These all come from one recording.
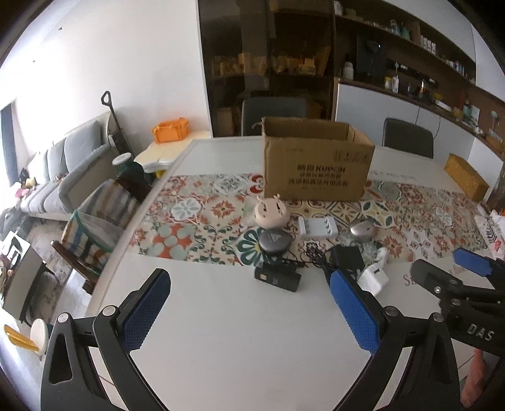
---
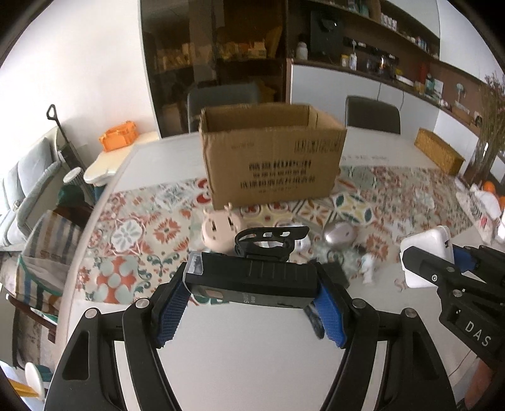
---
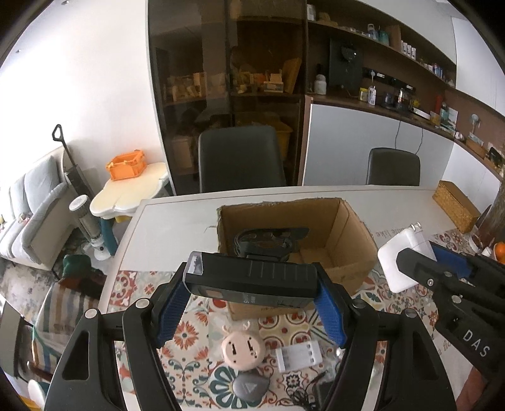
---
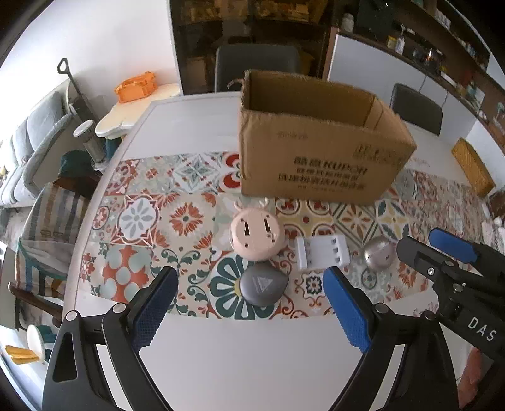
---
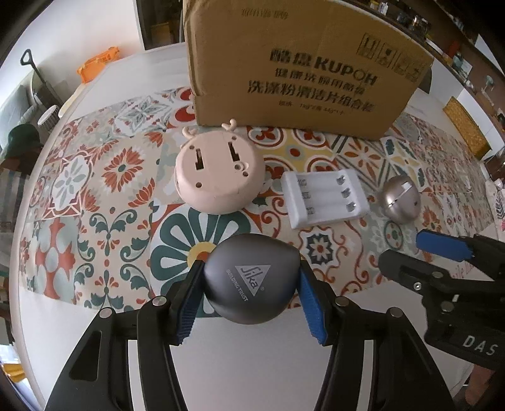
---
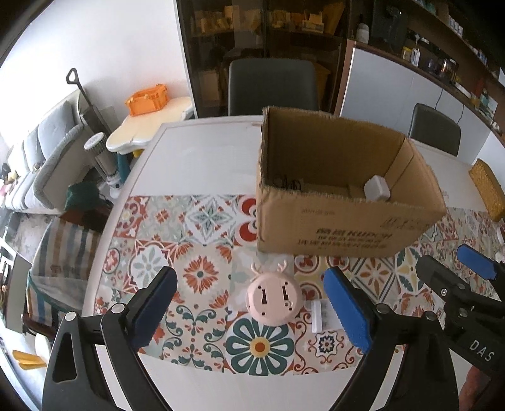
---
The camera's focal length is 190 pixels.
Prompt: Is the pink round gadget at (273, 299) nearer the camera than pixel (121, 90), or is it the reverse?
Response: The closer one is the pink round gadget at (273, 299).

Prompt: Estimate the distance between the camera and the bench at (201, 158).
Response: Roughly 41.5 cm.

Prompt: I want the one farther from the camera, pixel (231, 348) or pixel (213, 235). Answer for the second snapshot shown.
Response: That's pixel (213, 235).

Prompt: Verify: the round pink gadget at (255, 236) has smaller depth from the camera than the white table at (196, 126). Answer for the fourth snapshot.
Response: yep

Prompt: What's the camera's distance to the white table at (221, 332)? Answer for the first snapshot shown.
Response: Estimated at 23.9 cm.

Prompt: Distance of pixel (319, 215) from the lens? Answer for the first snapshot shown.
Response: Its depth is about 39.9 cm.

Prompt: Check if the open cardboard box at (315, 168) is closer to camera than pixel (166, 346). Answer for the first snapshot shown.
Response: nope

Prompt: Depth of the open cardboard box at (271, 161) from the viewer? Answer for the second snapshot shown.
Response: Its depth is about 29.1 cm.

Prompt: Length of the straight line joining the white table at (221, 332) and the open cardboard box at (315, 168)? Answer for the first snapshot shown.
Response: 33.9 cm or so.

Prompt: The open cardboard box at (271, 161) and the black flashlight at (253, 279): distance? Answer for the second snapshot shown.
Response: That's roughly 23.1 cm.

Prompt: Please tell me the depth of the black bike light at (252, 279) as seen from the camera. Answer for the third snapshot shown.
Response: Its depth is about 9.2 cm.

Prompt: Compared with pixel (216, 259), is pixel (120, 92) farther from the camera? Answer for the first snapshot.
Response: yep

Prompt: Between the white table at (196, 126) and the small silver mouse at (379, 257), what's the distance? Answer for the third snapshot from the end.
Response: Around 45.0 cm.

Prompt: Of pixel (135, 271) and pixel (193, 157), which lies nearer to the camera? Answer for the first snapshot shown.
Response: Should be pixel (135, 271).

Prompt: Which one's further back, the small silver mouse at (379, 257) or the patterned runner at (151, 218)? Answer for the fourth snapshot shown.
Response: Looks like the patterned runner.

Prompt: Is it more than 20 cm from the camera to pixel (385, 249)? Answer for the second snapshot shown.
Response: yep

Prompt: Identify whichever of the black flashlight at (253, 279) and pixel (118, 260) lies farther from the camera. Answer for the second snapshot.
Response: Pixel (118, 260), it's more distant.

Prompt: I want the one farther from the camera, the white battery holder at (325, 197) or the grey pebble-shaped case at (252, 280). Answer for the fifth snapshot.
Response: The white battery holder.

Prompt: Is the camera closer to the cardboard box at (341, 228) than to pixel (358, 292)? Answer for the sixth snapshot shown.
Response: nope

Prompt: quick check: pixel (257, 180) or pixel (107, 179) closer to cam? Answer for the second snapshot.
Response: It's pixel (257, 180).

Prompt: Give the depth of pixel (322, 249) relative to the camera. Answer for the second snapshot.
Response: The camera is 29.3 cm from pixel (322, 249).

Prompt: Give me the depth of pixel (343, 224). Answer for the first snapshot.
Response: Depth: 37.3 cm.

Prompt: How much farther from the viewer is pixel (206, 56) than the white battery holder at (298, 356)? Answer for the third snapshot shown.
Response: Depth difference is 50.7 cm.

